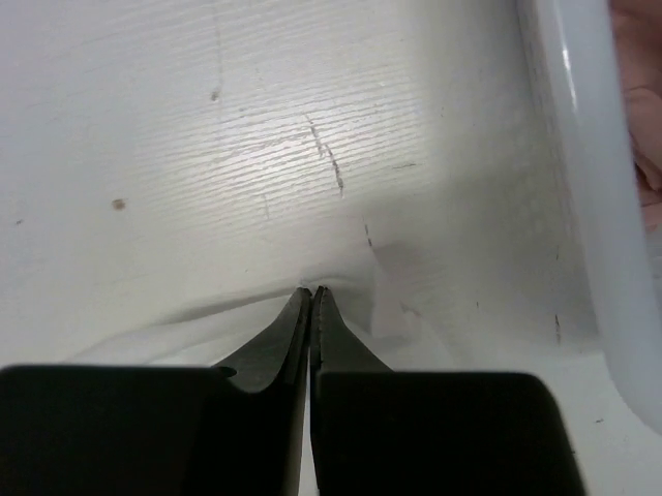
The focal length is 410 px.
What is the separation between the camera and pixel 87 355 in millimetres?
217

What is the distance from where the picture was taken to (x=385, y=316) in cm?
20.4

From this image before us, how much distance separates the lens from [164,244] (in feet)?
0.673

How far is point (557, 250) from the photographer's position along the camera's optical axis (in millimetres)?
194

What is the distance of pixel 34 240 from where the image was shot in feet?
0.685

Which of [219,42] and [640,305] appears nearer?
[640,305]

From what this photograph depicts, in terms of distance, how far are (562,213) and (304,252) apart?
0.125m

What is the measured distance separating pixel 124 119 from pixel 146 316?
10.0 centimetres

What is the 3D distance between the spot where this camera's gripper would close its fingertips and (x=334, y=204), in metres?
0.063

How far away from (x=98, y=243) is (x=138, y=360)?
0.065 m

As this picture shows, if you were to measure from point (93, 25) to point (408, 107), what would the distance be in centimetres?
15.4

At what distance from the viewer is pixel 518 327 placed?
201 mm

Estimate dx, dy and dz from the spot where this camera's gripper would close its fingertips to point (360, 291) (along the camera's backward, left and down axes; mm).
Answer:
(-54, -21, 2)

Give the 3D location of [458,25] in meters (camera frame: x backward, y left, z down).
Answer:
(-0.181, -0.058, -0.104)

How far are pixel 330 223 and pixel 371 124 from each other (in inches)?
2.00

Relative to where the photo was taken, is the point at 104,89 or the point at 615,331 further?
the point at 104,89

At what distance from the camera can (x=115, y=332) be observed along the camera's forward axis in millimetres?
214

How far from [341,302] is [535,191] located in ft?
0.351

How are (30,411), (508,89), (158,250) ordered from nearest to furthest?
(30,411)
(508,89)
(158,250)

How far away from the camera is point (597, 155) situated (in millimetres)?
89

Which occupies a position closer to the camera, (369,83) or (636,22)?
(636,22)

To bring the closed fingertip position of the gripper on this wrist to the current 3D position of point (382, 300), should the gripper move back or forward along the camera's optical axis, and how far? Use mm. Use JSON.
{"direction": "forward", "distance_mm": 54}

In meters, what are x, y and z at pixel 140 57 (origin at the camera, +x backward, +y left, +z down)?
(-0.192, 0.091, -0.094)

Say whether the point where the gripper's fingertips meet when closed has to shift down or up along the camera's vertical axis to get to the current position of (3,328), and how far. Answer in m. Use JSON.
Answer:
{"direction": "down", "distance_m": 0.024}

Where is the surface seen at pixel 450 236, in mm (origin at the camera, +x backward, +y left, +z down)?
(-196, -58, -9)

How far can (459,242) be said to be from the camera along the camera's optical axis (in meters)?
0.196

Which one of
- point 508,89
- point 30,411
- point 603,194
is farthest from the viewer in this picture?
point 508,89
